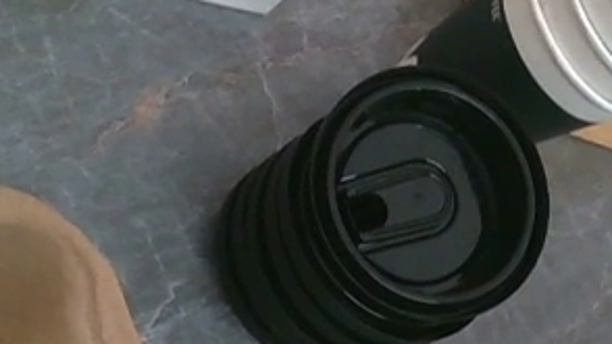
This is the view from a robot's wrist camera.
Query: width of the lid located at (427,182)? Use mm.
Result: about 89 millimeters
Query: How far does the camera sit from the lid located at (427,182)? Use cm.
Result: about 30.1 centimeters
